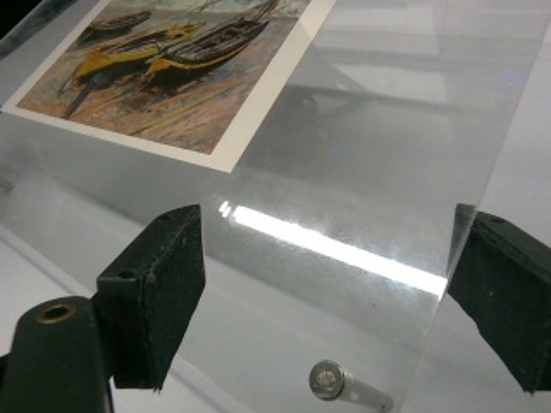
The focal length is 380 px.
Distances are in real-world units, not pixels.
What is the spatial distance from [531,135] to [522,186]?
0.031m

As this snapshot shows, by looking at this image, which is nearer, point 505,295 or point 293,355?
point 505,295

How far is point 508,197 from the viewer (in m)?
0.155

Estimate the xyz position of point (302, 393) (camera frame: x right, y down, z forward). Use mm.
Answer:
(10, 69, 137)

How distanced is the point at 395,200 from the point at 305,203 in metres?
0.043

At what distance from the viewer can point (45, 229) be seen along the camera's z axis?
0.251 meters

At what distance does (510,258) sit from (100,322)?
8.1 cm

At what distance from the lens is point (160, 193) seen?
226mm

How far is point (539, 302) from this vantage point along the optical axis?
67 mm

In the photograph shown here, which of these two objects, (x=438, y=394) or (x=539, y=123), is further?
(x=539, y=123)

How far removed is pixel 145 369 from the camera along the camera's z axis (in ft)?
0.233

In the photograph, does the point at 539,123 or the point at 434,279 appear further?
the point at 539,123

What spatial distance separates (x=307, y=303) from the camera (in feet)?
0.518

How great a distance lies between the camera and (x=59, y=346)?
0.189 ft

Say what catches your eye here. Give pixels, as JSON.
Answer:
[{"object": "metal pin", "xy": [328, 381]}, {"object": "sheet", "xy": [412, 129]}]

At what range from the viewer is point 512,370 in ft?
0.245

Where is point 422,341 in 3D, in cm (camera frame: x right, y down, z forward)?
(5.0, 4.6, 12.3)

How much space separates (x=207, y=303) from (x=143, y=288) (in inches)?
4.48
